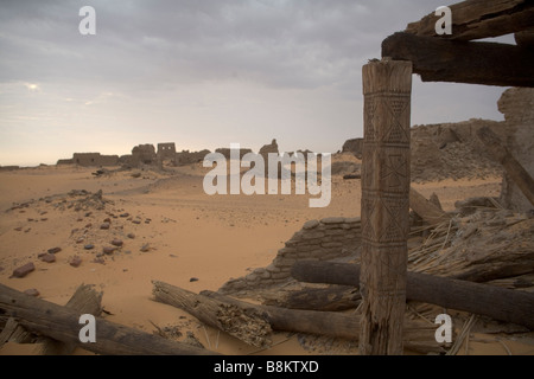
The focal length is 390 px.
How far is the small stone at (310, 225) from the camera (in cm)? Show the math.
Endpoints: (302, 227), (318, 221)
Physical span ~ 32.7 cm
Apparent span = sqrt((318 - 302)**2 + (227 - 221)**2) = 17 px
Depth = focal length * physical span / apparent span = 390 * 32.7 / 17 = 750.2 cm
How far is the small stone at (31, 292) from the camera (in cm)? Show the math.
Endpoints: (24, 290), (39, 294)
Physical span ~ 29.4 cm
Apparent span = sqrt((39 - 24)**2 + (294 - 290)**2) = 16 px
Depth = focal length * physical span / apparent span = 390 * 29.4 / 16 = 716.6 cm
